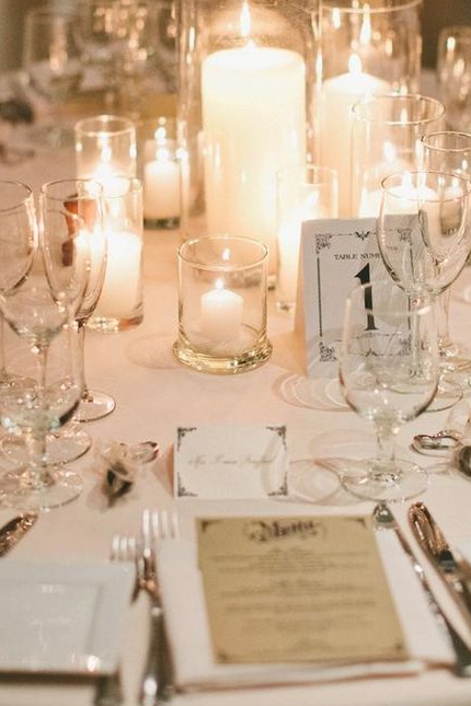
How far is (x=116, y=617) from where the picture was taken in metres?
1.13

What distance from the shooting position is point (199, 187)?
6.27 feet

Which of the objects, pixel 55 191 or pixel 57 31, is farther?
pixel 57 31

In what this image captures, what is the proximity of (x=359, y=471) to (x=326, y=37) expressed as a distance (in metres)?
0.88

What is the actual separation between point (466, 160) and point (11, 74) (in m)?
1.24

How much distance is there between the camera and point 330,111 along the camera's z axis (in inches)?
77.2

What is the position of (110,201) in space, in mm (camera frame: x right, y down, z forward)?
(-162, -196, 1704)

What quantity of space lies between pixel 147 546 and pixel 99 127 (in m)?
0.92

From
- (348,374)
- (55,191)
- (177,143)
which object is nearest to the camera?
(348,374)

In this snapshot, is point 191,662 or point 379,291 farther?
point 379,291

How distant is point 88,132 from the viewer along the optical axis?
1953mm

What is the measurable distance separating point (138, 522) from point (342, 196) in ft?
2.64

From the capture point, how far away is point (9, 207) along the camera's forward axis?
157 cm

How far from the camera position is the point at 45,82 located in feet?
7.73

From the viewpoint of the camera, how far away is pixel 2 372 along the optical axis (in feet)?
4.12

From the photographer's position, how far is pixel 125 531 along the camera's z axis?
1295 millimetres

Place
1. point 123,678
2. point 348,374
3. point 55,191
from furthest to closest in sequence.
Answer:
1. point 55,191
2. point 348,374
3. point 123,678

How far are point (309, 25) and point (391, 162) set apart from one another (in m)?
0.22

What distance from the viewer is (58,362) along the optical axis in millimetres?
1425

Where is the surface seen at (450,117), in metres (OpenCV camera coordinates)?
(0.36, -0.39, 2.19)

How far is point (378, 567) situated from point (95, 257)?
0.48 metres

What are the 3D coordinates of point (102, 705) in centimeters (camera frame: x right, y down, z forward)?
(-10, 27, 105)

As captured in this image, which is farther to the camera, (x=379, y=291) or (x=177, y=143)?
(x=177, y=143)
